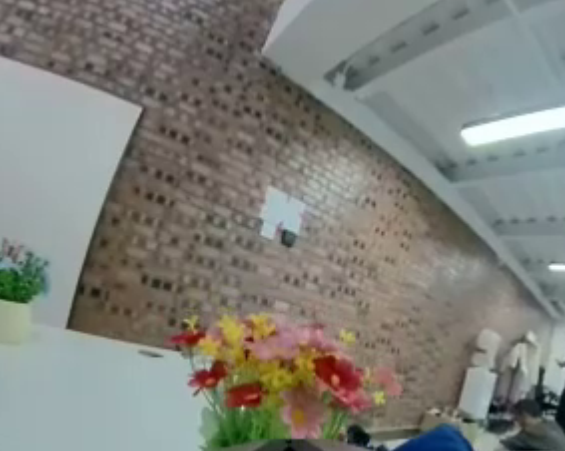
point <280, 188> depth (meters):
1.96
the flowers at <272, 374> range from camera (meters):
0.14
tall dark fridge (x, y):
Not in view.
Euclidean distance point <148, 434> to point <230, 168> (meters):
1.61
